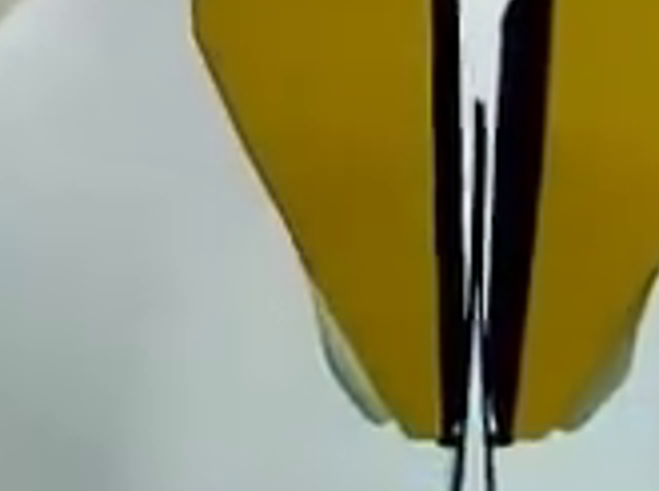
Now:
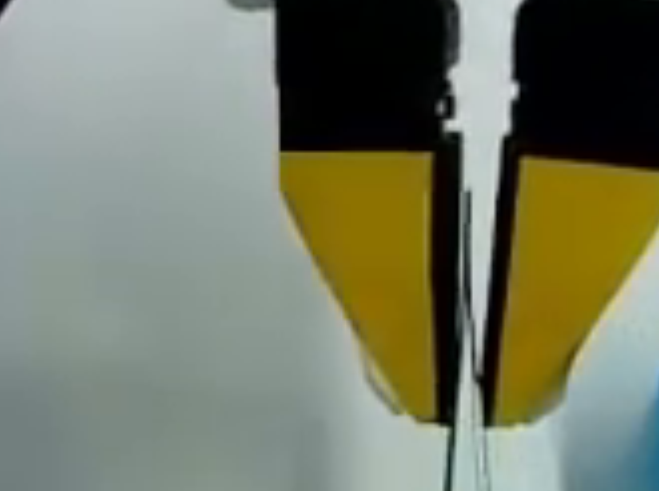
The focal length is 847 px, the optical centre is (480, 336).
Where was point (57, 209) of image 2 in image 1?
out of view
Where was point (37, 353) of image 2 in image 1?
out of view
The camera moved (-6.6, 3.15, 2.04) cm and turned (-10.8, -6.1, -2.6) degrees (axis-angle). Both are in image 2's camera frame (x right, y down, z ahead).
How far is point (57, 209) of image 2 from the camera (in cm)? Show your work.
In image 1: out of view, so can't triangulate
Depth by eye ≈ 22.9 cm
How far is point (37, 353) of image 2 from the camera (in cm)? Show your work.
In image 1: out of view, so can't triangulate
Depth by eye ≈ 19.7 cm
